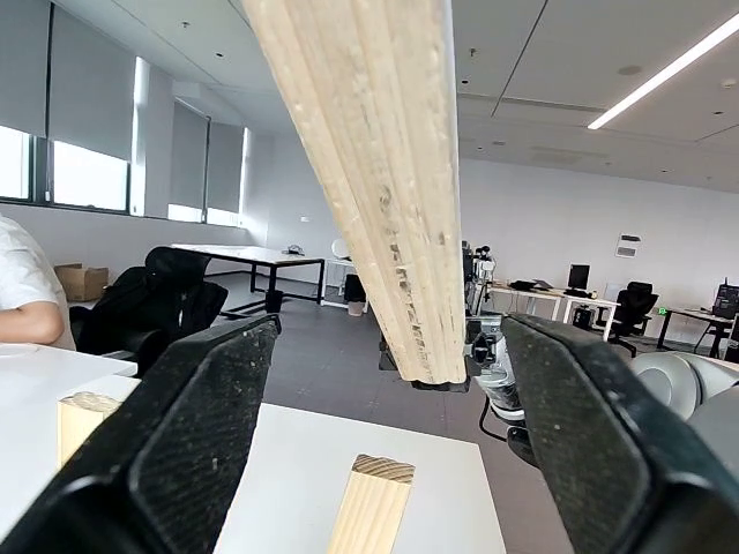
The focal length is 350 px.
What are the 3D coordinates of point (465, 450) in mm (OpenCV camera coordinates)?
(161, 282, 654)

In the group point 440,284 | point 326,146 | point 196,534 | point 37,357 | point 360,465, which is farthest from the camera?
point 37,357

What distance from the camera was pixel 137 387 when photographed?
6.1 centimetres

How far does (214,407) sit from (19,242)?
46.26 inches

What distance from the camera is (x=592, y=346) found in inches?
2.73

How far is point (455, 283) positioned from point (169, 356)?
0.084 metres

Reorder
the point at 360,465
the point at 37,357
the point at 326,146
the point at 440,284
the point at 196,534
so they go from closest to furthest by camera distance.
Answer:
the point at 196,534, the point at 326,146, the point at 440,284, the point at 360,465, the point at 37,357

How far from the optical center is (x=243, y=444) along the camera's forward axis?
7.8 cm

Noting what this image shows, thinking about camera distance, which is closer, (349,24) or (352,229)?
(349,24)

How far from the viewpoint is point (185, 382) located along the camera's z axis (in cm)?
6.1

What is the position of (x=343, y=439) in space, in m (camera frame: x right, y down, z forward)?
(-0.062, 0.239, 0.600)

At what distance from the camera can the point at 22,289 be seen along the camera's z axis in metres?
0.814

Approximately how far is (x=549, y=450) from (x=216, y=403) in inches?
2.68

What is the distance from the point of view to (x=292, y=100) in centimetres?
7.6

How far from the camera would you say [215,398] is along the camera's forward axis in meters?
0.067

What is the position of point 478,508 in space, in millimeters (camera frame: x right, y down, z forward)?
(145, 306, 515)

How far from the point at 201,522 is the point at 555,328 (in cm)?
8.1

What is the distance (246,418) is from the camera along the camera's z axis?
3.16 inches

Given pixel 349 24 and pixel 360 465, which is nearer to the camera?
pixel 349 24

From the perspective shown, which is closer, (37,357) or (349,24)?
(349,24)

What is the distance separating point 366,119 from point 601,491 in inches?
3.27

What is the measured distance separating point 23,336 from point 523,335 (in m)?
1.093

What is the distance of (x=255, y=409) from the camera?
8.5cm
